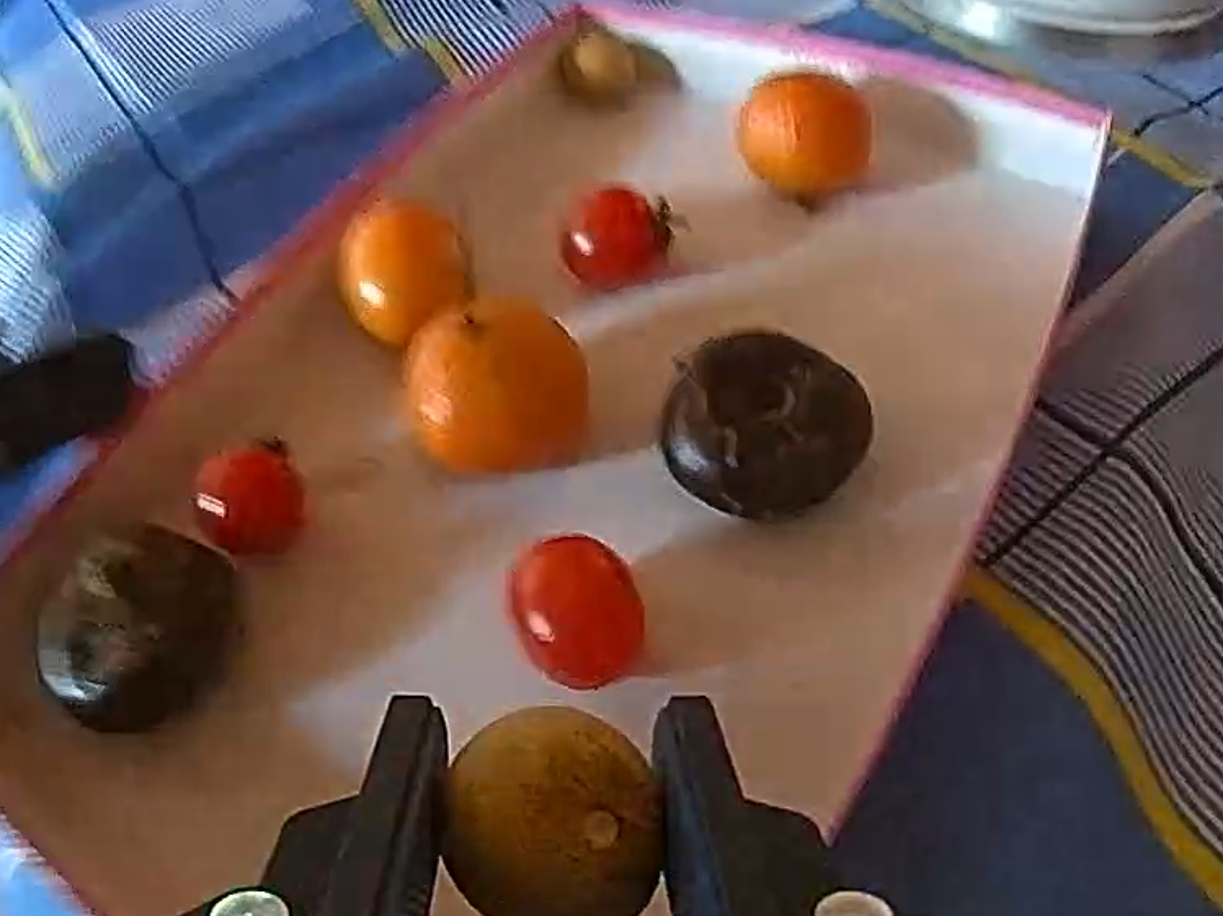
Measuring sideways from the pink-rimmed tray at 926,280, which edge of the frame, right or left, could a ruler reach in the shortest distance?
Right.
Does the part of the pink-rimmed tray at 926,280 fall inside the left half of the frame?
No.
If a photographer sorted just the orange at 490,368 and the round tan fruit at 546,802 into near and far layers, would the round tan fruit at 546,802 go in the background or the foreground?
The foreground.
